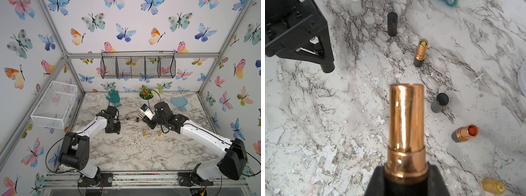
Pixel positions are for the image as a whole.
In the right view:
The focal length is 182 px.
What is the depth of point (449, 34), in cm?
38.4
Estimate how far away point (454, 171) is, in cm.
28.4
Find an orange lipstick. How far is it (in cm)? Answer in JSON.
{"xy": [465, 133], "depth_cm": 25.3}
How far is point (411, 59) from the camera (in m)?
0.355
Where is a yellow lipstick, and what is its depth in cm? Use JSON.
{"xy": [421, 52], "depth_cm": 30.5}
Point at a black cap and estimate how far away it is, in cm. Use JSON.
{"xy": [392, 23], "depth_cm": 34.1}
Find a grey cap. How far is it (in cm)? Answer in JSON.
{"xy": [440, 102], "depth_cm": 27.7}
